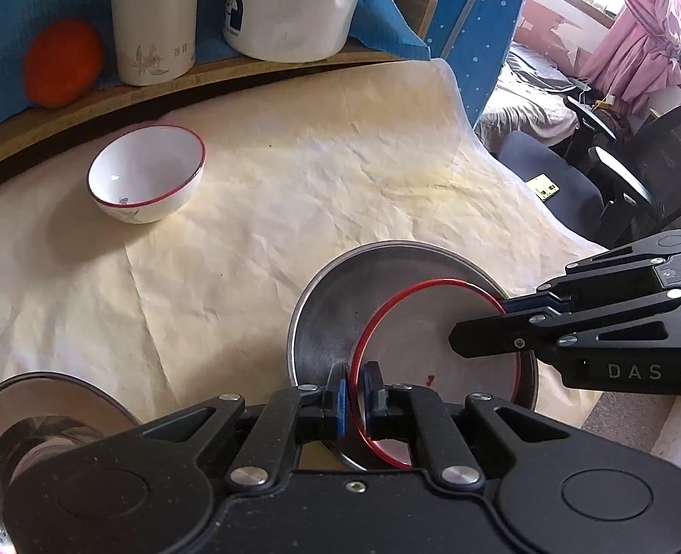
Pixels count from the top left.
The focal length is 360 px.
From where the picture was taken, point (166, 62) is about 21.3cm away.
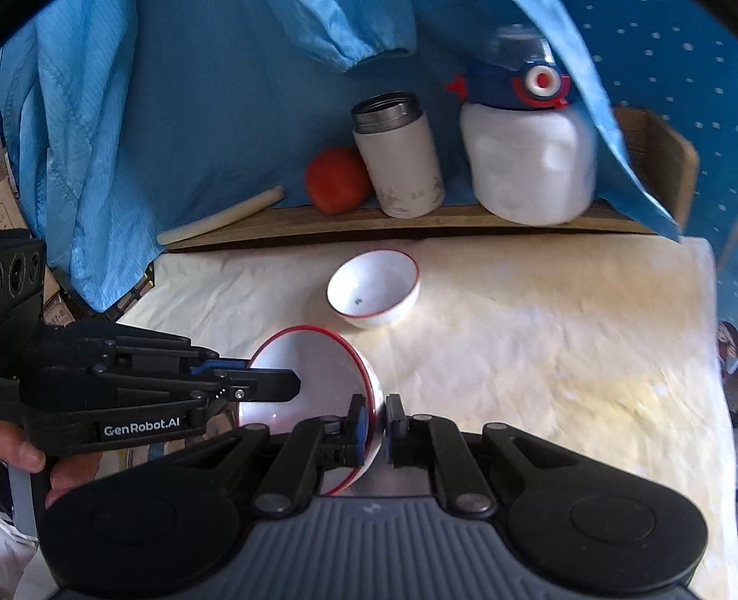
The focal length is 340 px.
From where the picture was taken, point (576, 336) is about 26.7cm away.
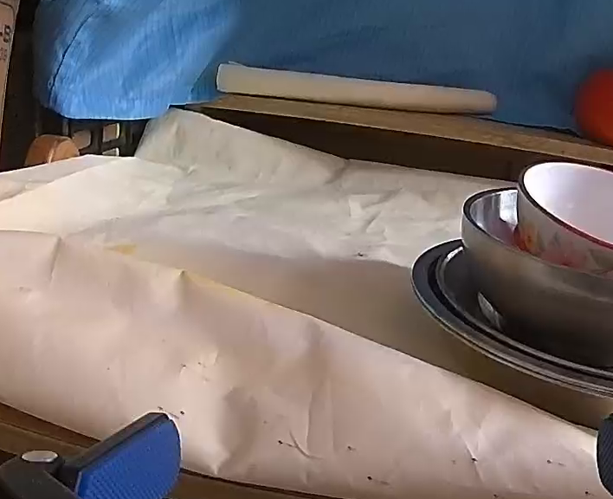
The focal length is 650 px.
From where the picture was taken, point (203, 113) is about 54.3cm away.
